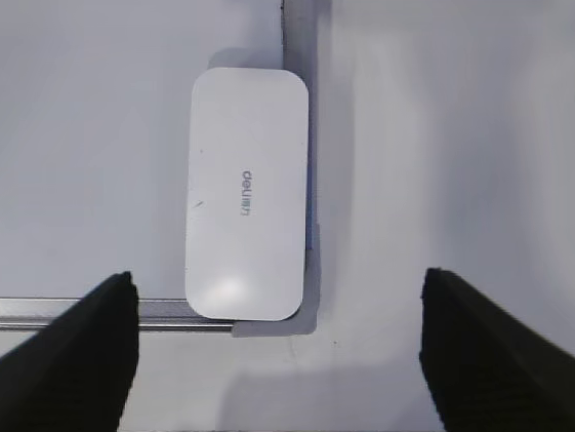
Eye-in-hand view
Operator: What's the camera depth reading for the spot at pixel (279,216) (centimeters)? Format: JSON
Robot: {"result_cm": 25.8}
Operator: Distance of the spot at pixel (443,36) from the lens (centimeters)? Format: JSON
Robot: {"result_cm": 30.5}
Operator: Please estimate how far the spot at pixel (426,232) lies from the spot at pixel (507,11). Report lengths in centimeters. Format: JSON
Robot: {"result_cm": 14.4}
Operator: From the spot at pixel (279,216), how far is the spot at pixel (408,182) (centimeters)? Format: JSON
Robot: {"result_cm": 9.4}
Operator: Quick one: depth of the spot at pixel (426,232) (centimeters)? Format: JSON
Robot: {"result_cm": 30.8}
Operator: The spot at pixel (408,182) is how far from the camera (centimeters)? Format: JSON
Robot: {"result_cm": 30.6}
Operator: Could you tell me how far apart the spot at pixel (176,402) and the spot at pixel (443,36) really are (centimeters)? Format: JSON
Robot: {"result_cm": 27.1}
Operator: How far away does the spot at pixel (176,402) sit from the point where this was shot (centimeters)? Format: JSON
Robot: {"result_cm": 30.0}
